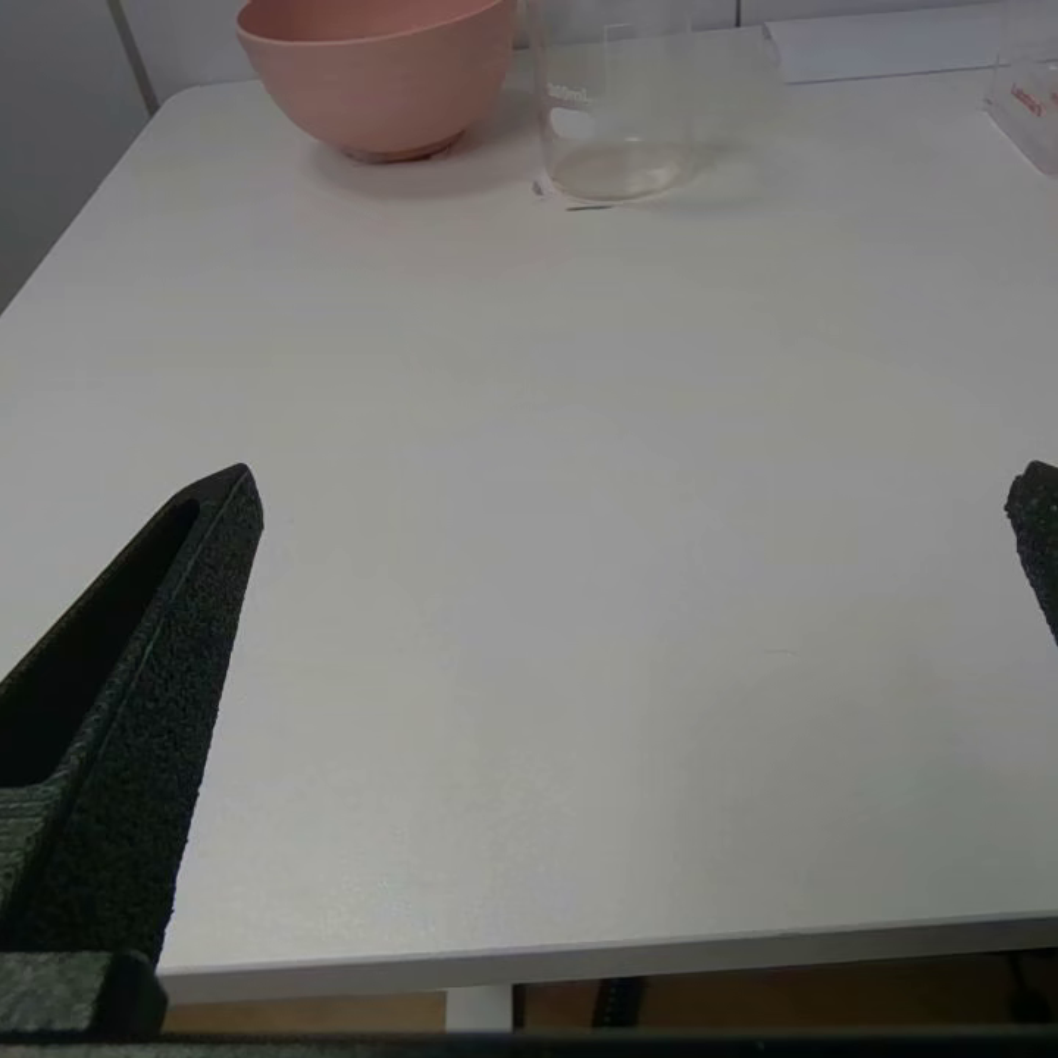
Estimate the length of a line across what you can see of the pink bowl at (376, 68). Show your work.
Real size ~ 12.1 cm
Edge pixels: (262, 80), (501, 80)
Size in pixels = 501 - 262 = 239 px
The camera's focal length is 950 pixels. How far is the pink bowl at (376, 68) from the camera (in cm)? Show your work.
Distance = focal length * real size / size in pixels = 950 * 12.1 / 239 = 48.1 cm
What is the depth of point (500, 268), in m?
0.422
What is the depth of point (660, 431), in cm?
33.4
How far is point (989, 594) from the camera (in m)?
0.270
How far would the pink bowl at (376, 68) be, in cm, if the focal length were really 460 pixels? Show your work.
Distance = focal length * real size / size in pixels = 460 * 12.1 / 239 = 23.3 cm
